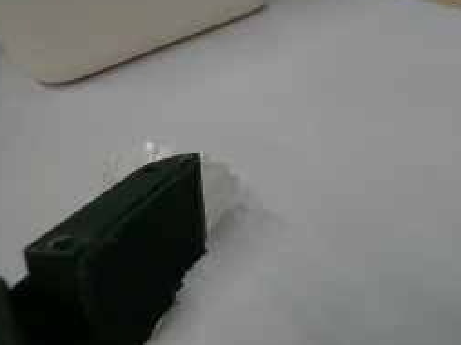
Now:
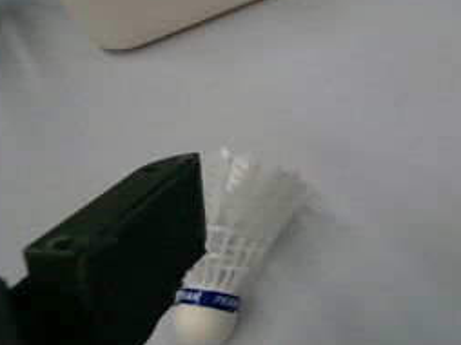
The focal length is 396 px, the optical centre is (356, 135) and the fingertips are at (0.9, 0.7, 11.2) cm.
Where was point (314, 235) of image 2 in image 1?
[250, 231]
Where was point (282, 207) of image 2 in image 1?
[220, 206]
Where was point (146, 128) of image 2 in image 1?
[84, 149]
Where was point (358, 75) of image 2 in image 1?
[298, 90]
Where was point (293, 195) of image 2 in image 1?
[229, 195]
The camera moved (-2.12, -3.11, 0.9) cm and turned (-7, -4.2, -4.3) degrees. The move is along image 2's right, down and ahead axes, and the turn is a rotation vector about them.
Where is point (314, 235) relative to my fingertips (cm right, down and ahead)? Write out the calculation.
Same point in image 1: (250, 231)
Lens distortion: small
With the camera's turn undone = (250, 231) rotated by (7, 4.2, 4.3) degrees = (278, 173)
Parallax in y = 173 − 235 = -62 px
Pixels from centre = 173 − 135 = 38 px
Depth = (focal length × move down − pixels from centre × move ahead) ÷ parallax = (396 × (-3.11) − 38 × 0.9) ÷ (-62) = (-1231.56 − 34.2) ÷ (-62) = -1265.76 ÷ (-62) = 20.4 cm
Right of the camera = (x − centre x) × depth ÷ focal length = (314 − 356) × 20.4 ÷ 396 = -2.2 cm
Down from the camera = (y − centre y) × depth ÷ focal length = (235 − 135) × 20.4 ÷ 396 = 5.2 cm
Offset = (right, down, depth) − fingertips = (-2.2, 5.2, 20.4) − (0.9, 0.7, 11.2) = (-3.1, 4.5, 9.2) cm
Would the fingertips close on that exact spot? no
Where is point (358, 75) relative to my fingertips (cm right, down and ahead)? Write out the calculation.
Same point in image 1: (298, 90)
Lens distortion: small
With the camera's turn undone = (298, 90) rotated by (7, 4.2, 4.3) degrees = (332, 37)
Parallax in y = 37 − 75 = -38 px
Pixels from centre = 37 − 135 = -98 px
Depth = (focal length × move down − pixels from centre × move ahead) ÷ parallax = (396 × (-3.11) − (-98) × 0.9) ÷ (-38) = (-1231.56 − (-88.2)) ÷ (-38) = -1143.36 ÷ (-38) = 30.1 cm
Right of the camera = (x − centre x) × depth ÷ focal length = (358 − 356) × 30.1 ÷ 396 = 0.2 cm
Down from the camera = (y − centre y) × depth ÷ focal length = (75 − 135) × 30.1 ÷ 396 = -4.6 cm
Offset = (right, down, depth) − fingertips = (0.2, -4.6, 30.1) − (0.9, 0.7, 11.2) = (-0.7, -5.3, 18.9) cm
Would the fingertips close on that exact spot? no
